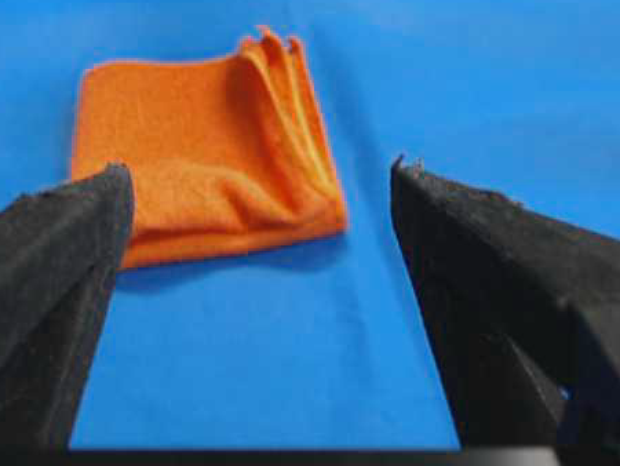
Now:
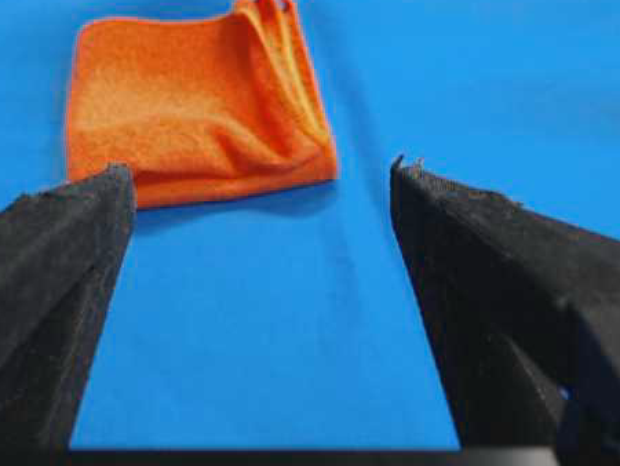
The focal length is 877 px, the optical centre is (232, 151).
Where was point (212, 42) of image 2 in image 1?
[218, 86]
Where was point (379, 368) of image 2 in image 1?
[392, 440]
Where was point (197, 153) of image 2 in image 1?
[204, 208]
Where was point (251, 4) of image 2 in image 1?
[256, 46]
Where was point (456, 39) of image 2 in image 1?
[467, 77]
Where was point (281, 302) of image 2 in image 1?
[291, 367]
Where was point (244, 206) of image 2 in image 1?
[252, 262]
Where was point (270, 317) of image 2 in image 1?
[280, 384]
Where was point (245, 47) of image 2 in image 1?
[251, 92]
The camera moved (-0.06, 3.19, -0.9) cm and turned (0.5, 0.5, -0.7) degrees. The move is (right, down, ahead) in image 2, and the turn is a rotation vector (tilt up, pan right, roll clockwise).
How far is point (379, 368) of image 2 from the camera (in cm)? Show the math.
In image 1: (392, 440)
Lens distortion: small
Without the rotation = (392, 440) rotated by (-0.5, -0.5, 0.7) degrees = (381, 450)
Shift in y = 450 - 368 = 82 px
Pixels from centre = 450 - 151 = 299 px
Depth = (focal length * move down - pixels from centre * move ahead) / shift = (877 * 3.19 - 299 * (-0.9)) / 82 = (2797.63 - (-269.1)) / 82 = 3066.73 / 82 = 37.4 cm
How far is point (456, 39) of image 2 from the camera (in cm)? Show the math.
In image 1: (467, 77)
Lens distortion: small
Without the rotation = (467, 77) rotated by (-0.5, -0.5, 0.7) degrees = (459, 88)
Shift in y = 88 - 39 = 49 px
Pixels from centre = 88 - 151 = -63 px
Depth = (focal length * move down - pixels from centre * move ahead) / shift = (877 * 3.19 - (-63) * (-0.9)) / 49 = (2797.63 - 56.7) / 49 = 2740.93 / 49 = 55.9 cm
